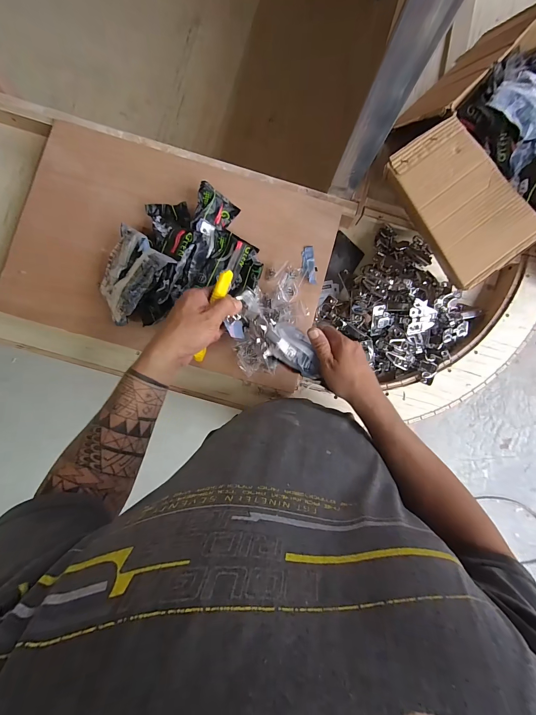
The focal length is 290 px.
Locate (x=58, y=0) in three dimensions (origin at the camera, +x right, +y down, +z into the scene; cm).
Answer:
(-103.9, -177.4, 145.2)

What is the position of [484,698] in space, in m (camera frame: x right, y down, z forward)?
(0.108, 0.170, 0.146)

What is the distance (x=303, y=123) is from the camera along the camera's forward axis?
1266mm

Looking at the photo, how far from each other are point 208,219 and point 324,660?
1.879 feet

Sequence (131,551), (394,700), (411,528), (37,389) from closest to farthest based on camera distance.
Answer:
(394,700) < (131,551) < (411,528) < (37,389)

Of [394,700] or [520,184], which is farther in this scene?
[520,184]

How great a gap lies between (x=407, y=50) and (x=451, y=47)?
1.794 feet

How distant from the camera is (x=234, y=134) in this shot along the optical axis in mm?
1345

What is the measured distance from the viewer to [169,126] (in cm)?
133.8

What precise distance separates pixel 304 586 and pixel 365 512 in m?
0.101

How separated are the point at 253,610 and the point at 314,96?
64.61 inches

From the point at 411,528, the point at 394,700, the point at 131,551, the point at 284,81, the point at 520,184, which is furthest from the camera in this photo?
the point at 284,81

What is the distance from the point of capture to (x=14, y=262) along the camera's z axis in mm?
527

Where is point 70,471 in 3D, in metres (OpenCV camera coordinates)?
(-0.222, 0.129, 0.329)

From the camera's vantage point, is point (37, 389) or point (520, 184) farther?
point (37, 389)

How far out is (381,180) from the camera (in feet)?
1.995

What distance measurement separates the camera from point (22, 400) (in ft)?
4.827

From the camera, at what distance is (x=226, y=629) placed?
0.487ft

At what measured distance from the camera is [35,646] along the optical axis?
142 millimetres

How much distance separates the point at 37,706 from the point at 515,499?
6.416 feet

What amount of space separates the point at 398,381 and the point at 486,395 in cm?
121.8

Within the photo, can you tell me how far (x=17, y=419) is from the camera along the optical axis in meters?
1.480

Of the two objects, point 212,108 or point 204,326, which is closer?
point 204,326
